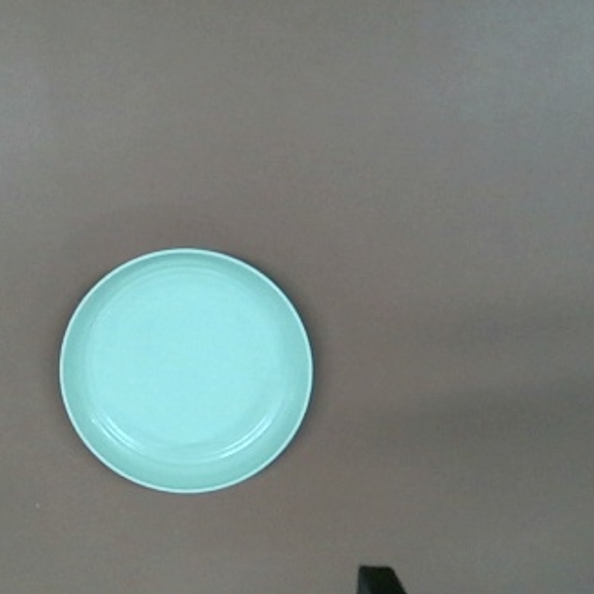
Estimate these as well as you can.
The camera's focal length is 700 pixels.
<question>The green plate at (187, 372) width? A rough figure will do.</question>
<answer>8 in</answer>
